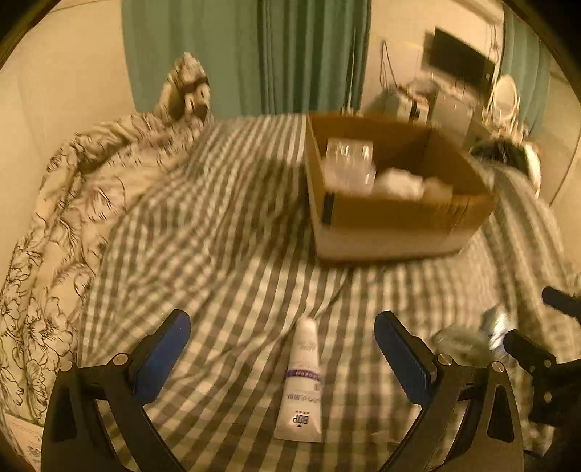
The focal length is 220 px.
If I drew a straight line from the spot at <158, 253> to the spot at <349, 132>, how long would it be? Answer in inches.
I get 12.3 in.

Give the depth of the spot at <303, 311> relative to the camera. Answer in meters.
I'd estimate 0.214 m.

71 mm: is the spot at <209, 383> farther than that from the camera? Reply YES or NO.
YES.

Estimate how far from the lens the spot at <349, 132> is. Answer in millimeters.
293 mm.

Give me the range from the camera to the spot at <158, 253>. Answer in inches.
The depth is 9.2 in.

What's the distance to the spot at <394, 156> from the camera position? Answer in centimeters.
Roughly 32.1 cm from the viewpoint.

